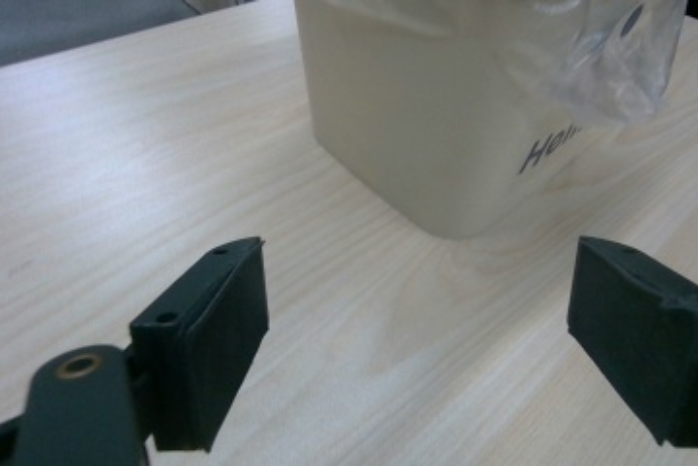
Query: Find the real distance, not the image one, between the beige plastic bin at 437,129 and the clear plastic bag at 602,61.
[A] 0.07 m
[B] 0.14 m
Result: A
